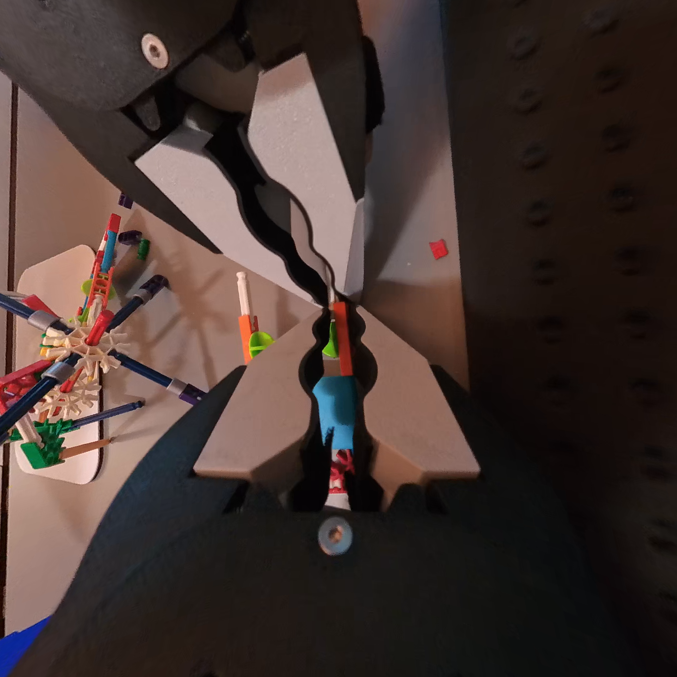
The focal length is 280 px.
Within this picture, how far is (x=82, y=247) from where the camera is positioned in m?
0.277

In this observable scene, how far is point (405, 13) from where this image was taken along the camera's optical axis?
152mm

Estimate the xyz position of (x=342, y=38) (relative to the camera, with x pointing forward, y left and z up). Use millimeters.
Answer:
(67, -1, 71)

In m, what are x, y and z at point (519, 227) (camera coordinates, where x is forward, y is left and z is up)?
(0.108, -0.069, 0.042)

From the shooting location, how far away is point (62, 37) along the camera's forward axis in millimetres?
67

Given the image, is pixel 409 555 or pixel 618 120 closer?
pixel 409 555

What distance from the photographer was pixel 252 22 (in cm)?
6.6

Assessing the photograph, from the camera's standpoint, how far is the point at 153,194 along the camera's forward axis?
10.0cm

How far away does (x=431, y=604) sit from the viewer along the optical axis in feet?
0.137

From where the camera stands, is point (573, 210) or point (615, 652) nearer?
point (615, 652)

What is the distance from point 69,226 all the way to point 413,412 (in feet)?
1.299

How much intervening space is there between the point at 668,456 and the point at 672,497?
1.2 centimetres

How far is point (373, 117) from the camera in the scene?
0.100m

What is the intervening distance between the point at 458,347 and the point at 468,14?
14.4 centimetres

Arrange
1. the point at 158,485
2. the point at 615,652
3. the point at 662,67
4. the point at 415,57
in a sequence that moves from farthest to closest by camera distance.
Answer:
the point at 415,57 > the point at 662,67 > the point at 158,485 > the point at 615,652

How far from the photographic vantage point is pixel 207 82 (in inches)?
3.41

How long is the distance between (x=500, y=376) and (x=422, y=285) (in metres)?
0.057

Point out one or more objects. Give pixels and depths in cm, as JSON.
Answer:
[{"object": "blue panel", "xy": [337, 414], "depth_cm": 14.4}]
